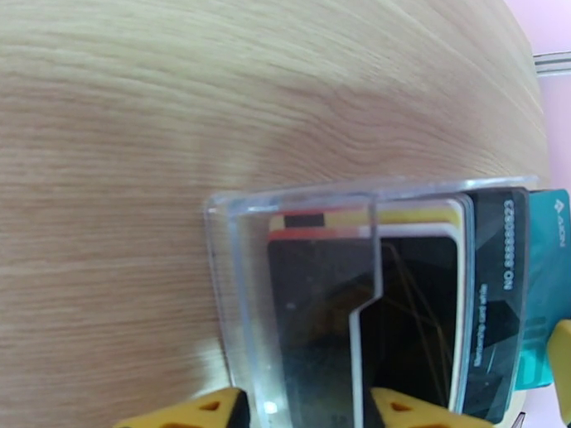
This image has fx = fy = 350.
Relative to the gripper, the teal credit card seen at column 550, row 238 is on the right.
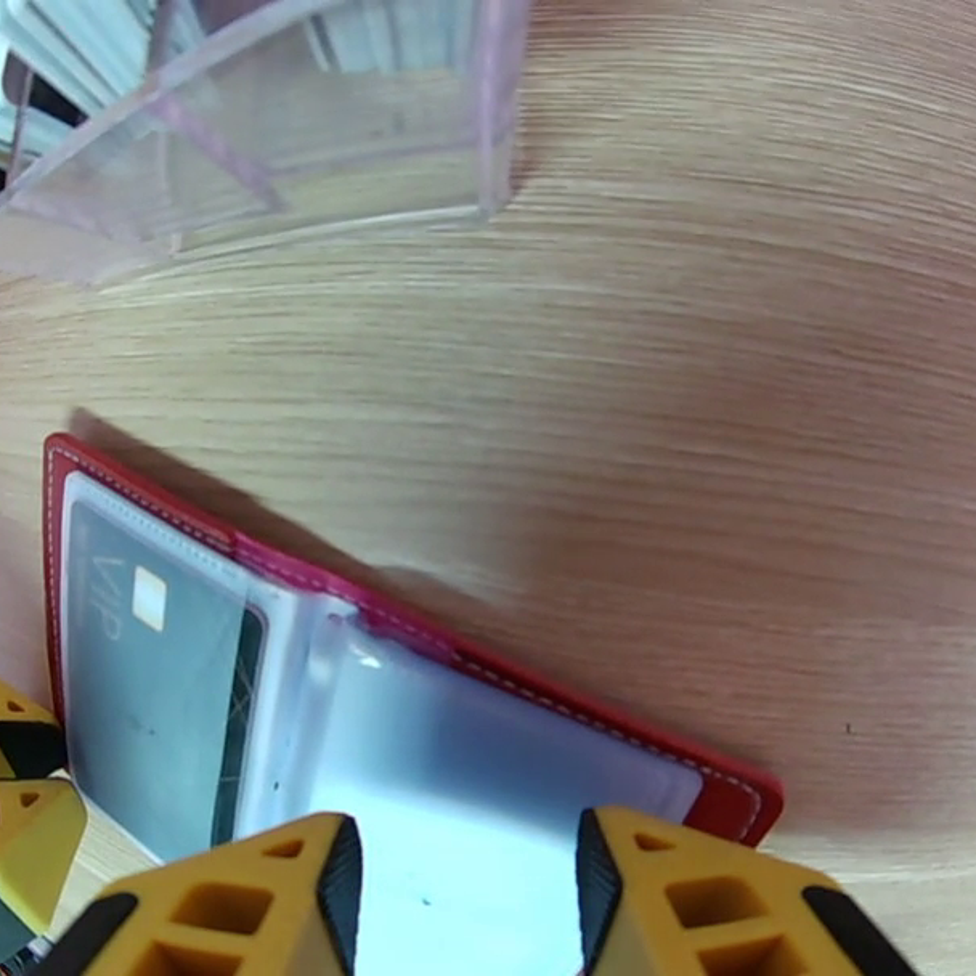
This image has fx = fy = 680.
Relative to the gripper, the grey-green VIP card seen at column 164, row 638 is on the left.
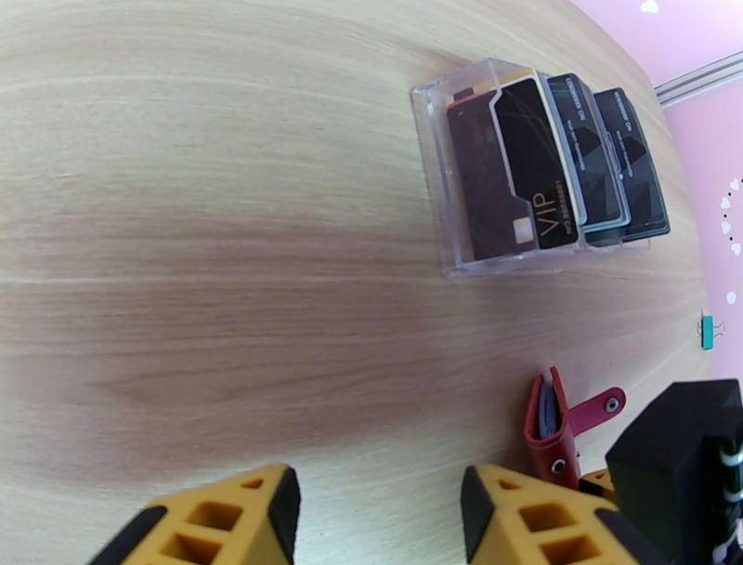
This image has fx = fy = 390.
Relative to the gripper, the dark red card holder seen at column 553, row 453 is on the right.
